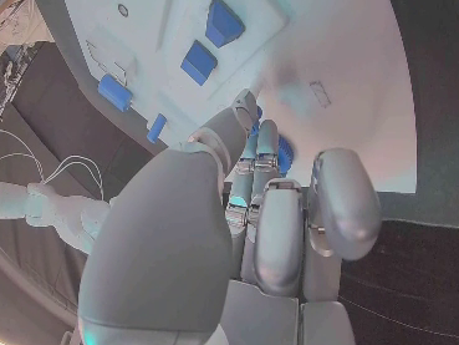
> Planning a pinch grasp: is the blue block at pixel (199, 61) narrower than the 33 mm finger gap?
yes
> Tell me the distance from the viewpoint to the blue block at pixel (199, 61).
117 mm
